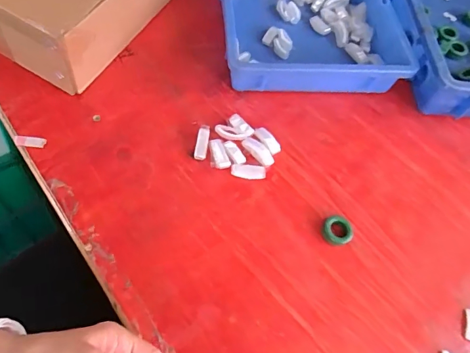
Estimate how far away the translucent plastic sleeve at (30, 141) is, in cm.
49.3
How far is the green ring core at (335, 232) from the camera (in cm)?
44.6
